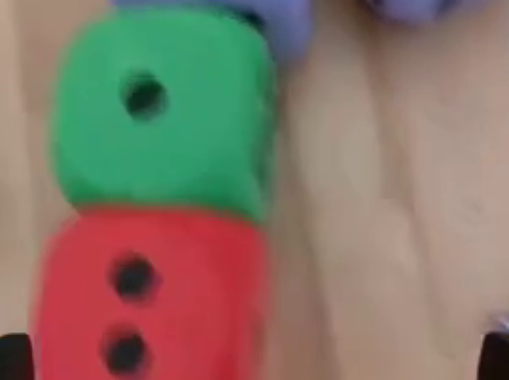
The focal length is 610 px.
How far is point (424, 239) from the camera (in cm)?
25.9
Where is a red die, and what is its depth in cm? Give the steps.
Location: (148, 307)
Endpoints: (36, 308), (258, 329)
Size in the image = √((258 - 36)² + (329 - 308)²) = 223 px
Real size ≈ 7.8 cm
Distance from the camera = focal length · real size / size in the image = 610 · 7.8 / 223 = 21.3 cm
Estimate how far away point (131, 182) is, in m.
0.209
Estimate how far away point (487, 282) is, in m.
0.251
